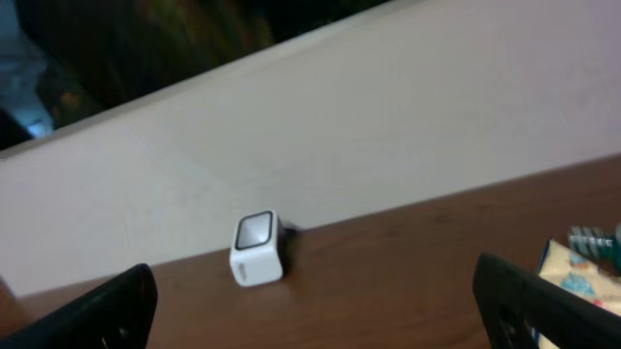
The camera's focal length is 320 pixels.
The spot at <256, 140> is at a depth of 0.628 meters.
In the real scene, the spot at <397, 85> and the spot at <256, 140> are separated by 0.285 meters, point to point.
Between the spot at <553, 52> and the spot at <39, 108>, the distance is 1.227 meters.
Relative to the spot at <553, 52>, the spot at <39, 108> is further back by 0.368 meters.
